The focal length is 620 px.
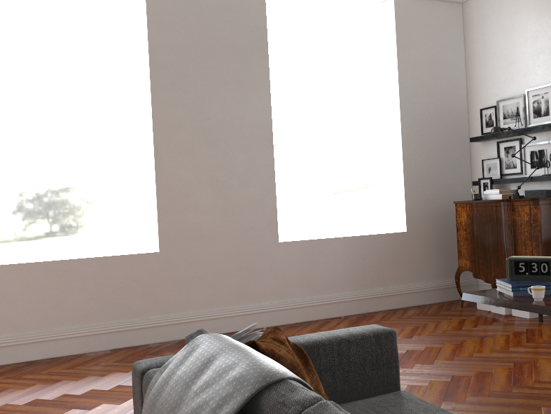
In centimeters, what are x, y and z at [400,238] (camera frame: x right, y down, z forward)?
(146, 37, 721)

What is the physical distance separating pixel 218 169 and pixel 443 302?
316 cm

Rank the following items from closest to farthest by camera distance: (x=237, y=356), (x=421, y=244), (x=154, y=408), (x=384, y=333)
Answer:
(x=237, y=356)
(x=154, y=408)
(x=384, y=333)
(x=421, y=244)

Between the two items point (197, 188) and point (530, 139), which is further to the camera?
point (530, 139)

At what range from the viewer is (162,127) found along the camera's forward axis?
6144 mm

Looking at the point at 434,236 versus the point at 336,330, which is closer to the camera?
the point at 336,330

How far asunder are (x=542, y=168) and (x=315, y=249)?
8.49ft

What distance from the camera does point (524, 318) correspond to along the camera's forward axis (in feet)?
20.3

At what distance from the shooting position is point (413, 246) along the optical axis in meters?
7.28

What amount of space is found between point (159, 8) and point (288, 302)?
327 centimetres

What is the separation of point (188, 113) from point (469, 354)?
11.4 feet

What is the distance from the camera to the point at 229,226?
21.0 feet

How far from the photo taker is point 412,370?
457 cm

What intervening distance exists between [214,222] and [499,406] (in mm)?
3457

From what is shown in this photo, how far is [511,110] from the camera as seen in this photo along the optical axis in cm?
693

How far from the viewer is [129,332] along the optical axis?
5971mm

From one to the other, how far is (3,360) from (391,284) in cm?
410

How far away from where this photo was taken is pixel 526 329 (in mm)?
5680

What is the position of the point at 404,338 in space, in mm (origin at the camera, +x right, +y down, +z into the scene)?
(1170, 1195, 5608)

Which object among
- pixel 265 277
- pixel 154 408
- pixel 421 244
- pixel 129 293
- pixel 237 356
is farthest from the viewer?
pixel 421 244

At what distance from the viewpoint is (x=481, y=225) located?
653 centimetres

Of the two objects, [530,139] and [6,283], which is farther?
[530,139]

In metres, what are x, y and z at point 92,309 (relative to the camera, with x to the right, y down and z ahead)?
(-1.71, 0.96, 5.86)
